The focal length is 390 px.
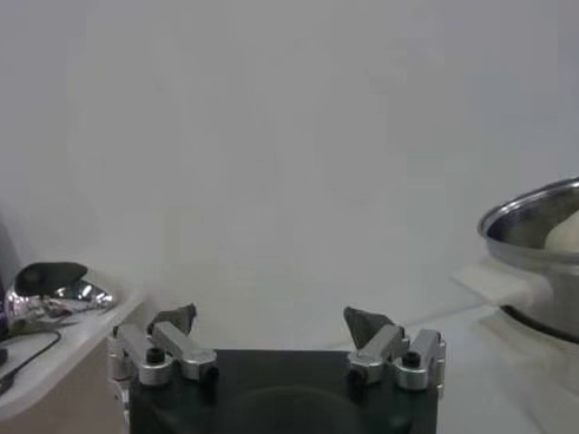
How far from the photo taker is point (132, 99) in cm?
66.6

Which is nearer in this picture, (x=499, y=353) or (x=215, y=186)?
(x=499, y=353)

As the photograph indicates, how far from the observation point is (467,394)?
0.50 m

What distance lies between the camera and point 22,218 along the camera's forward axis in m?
0.70

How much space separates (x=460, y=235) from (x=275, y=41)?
455 mm

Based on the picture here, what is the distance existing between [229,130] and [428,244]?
1.310 ft

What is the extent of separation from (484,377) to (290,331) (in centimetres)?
32.0

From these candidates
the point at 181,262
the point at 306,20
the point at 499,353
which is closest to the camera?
the point at 499,353

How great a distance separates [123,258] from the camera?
0.71 m

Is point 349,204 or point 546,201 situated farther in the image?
point 349,204

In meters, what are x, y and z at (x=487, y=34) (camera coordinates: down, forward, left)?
(-0.289, 0.640, -0.313)

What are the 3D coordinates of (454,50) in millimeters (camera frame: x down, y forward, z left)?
(-269, 646, -264)

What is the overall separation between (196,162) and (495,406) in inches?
21.98

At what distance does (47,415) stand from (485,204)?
0.93 m

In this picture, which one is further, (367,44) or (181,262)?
(181,262)

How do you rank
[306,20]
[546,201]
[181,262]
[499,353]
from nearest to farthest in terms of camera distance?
[499,353]
[546,201]
[306,20]
[181,262]

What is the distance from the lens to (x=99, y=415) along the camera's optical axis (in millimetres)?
745

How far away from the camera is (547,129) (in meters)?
0.66

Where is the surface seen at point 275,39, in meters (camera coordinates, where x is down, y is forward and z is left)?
(-0.297, 0.650, 0.025)

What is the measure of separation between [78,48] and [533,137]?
31.03 inches

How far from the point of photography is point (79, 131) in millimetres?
675

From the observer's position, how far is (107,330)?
22.14 inches

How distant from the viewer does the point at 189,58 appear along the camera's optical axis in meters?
0.66
